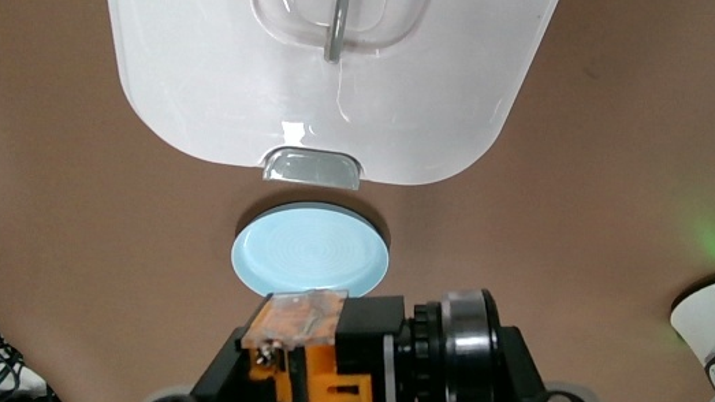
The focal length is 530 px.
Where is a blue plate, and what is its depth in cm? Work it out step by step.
Position in the image: (304, 246)
Opposite edges: (233, 247), (387, 250)
Apparent span = √((387 - 233)² + (250 - 247)²) = 154 px
Real span ≈ 18.3 cm
Depth = focal length · real span / apparent span = 530 · 18.3 / 154 = 63.0 cm
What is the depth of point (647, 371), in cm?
95.7
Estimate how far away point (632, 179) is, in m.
0.623
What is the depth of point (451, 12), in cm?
29.9
